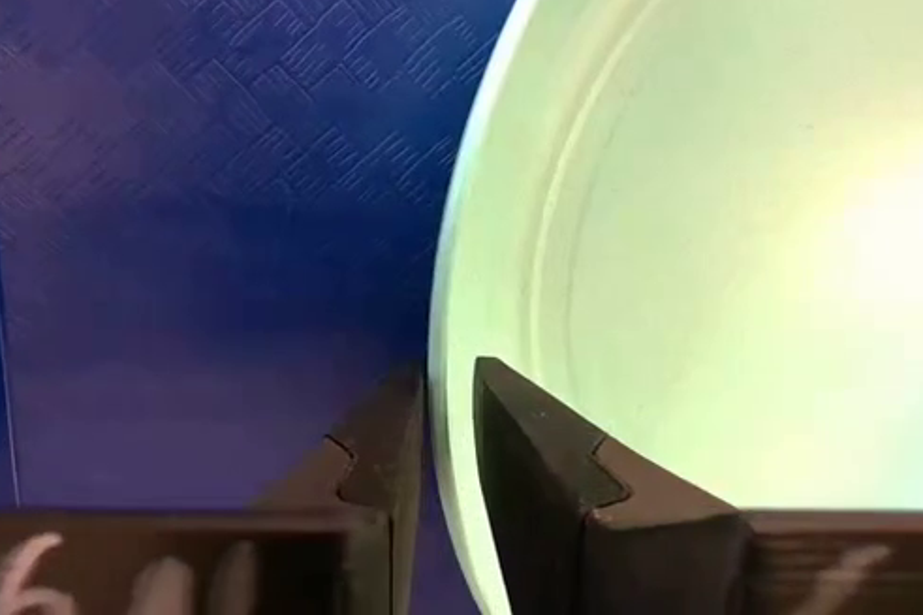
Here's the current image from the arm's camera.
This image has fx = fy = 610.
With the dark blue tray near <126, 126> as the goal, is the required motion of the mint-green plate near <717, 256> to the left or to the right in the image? left
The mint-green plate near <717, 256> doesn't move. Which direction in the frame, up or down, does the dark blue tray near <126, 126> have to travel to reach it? down
